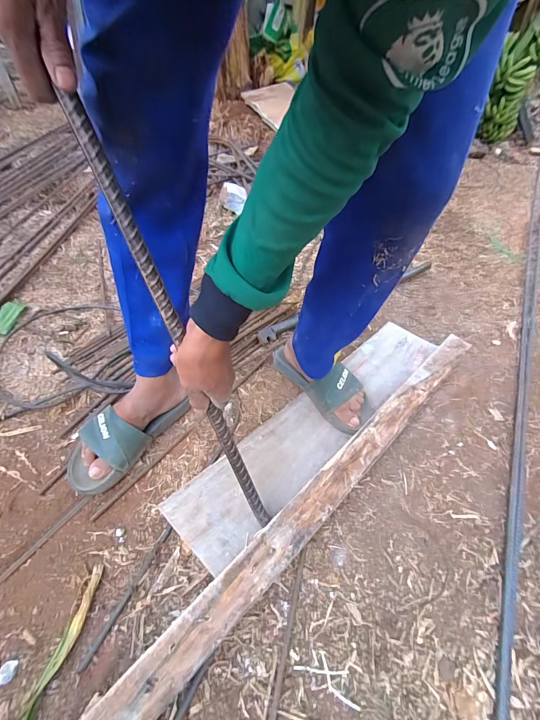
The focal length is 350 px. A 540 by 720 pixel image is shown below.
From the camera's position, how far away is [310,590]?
499 millimetres

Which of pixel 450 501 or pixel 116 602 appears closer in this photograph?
pixel 116 602

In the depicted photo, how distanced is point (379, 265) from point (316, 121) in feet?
0.67

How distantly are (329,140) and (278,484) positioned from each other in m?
0.49

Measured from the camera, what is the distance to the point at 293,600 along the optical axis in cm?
48.5

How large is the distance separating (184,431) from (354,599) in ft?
1.31

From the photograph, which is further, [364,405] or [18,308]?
[18,308]

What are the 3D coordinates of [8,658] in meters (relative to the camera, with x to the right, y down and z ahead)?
(-0.333, 0.381, 0.413)

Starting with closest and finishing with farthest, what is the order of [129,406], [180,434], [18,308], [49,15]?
1. [49,15]
2. [129,406]
3. [180,434]
4. [18,308]

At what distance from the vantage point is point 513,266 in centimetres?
144.8

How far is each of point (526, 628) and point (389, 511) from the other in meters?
0.23

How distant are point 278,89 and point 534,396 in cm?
203.9

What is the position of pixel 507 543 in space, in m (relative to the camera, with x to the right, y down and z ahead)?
(0.391, 0.304, 0.566)

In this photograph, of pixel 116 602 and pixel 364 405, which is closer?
pixel 116 602

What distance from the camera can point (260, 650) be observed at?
444 millimetres

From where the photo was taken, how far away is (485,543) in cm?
57.2

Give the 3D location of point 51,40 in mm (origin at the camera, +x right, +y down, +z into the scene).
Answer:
(-174, -253, 283)

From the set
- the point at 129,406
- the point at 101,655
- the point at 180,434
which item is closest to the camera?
the point at 101,655

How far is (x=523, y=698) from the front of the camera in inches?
16.89

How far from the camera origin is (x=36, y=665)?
0.41 meters

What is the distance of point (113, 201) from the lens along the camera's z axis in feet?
1.15

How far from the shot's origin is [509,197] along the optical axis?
2095 mm

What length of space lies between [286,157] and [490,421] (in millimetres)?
732
